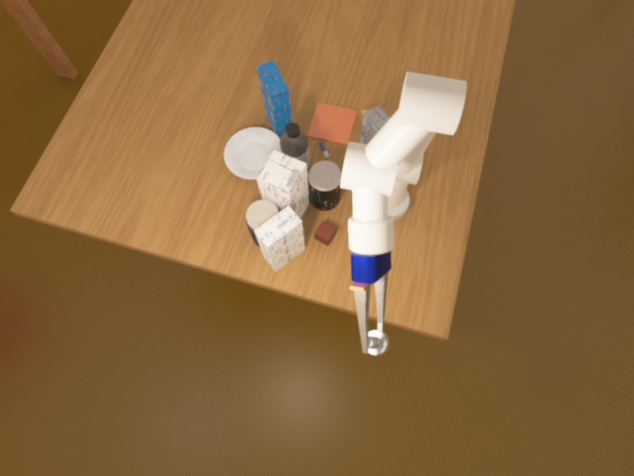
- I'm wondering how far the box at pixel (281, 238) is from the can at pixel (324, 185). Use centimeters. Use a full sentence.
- A straight line from the can at pixel (324, 185) to the box at pixel (281, 238) would be 16.3 cm long.
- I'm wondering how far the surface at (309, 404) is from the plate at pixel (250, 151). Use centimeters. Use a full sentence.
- A straight line from the plate at pixel (250, 151) to the surface at (309, 404) would be 93.8 cm long.
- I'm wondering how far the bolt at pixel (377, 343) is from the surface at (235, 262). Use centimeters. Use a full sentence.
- A straight line from the surface at (235, 262) to the bolt at pixel (377, 343) would be 42.4 cm long.
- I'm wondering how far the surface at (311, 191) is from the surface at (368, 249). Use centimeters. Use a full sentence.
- A straight line from the surface at (368, 249) to the surface at (311, 191) would be 37.7 cm long.
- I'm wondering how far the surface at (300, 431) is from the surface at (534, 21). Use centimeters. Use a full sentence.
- A straight line from the surface at (534, 21) to the surface at (300, 431) would be 211.3 cm long.
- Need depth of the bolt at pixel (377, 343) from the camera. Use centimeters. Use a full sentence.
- In camera coordinates, the bolt at pixel (377, 343) has a depth of 71.3 cm.
